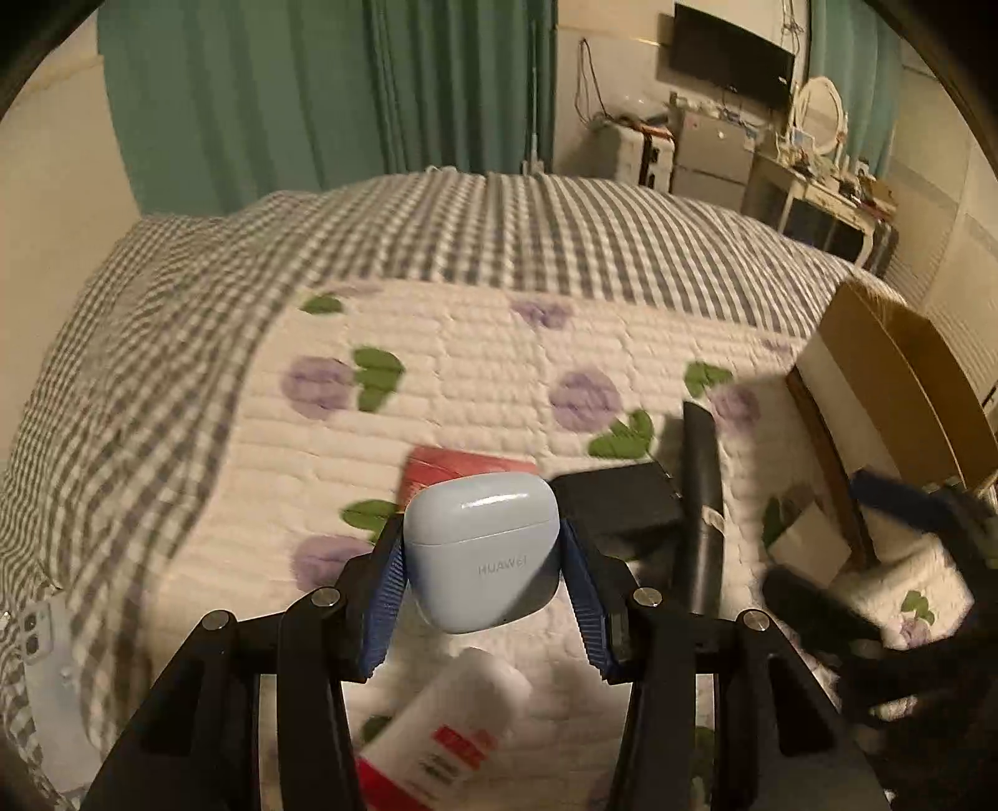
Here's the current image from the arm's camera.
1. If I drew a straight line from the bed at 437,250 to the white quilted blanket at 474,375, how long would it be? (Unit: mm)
Looks like 130 millimeters.
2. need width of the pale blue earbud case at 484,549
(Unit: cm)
Somewhere near 4.6 centimeters.
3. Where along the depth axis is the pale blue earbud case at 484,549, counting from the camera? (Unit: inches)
Around 4.1 inches.
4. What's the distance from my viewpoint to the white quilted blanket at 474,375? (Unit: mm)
I'd say 235 millimeters.
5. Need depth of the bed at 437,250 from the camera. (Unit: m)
Close to 0.291 meters.
